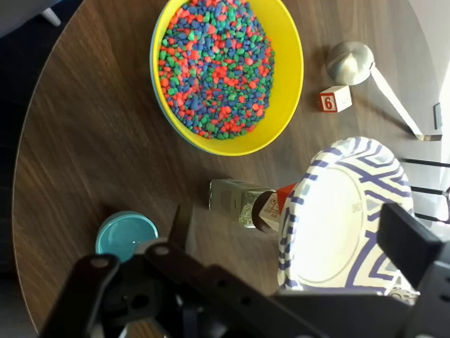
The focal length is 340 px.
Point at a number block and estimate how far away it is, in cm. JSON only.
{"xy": [336, 99], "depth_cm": 46.7}
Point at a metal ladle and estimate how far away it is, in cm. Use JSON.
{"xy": [350, 63], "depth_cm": 45.2}
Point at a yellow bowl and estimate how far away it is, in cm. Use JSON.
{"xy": [288, 70], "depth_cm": 37.7}
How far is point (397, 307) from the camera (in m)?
0.09
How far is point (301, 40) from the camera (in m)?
0.46
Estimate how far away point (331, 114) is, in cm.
51.1
